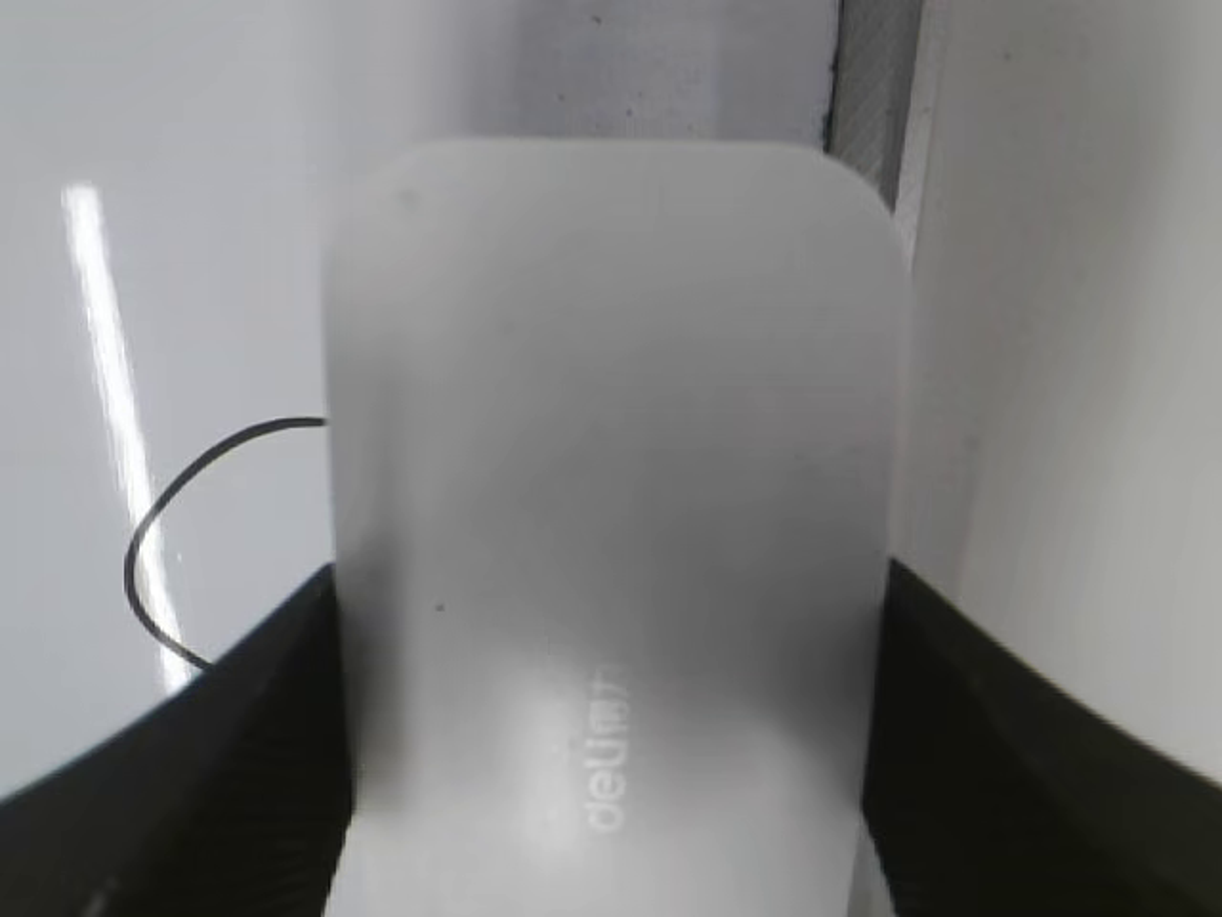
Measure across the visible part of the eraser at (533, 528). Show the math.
Actual span ≈ 6.1 cm
Opposite edges: (337, 528), (886, 528)
Span in the image = 886 - 337 = 549 px
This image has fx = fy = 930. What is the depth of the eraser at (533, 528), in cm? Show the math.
Distance from the camera = focal length * actual span / span in the image = 930 * 6.1 / 549 = 10.3 cm
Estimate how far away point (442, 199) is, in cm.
9.9
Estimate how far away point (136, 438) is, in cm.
20.6
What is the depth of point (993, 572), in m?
0.203
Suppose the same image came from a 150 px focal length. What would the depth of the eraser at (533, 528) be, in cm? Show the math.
Distance from the camera = focal length * actual span / span in the image = 150 * 6.1 / 549 = 1.7 cm
